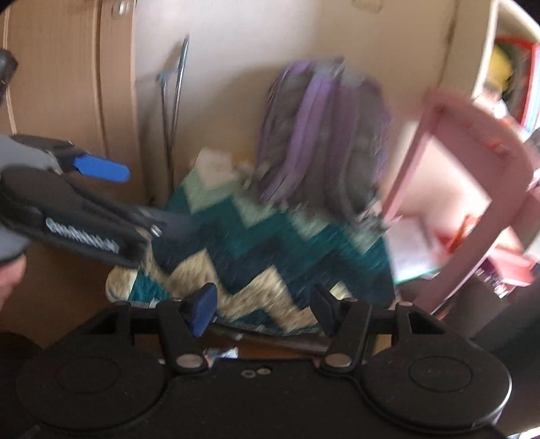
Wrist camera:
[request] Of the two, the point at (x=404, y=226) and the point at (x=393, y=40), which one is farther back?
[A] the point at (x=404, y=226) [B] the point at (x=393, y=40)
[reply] A
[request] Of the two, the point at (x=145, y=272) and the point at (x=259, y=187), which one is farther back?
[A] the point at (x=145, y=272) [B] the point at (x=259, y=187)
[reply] B
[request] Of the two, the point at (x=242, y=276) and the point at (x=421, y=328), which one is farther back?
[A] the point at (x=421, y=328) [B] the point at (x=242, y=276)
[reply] B
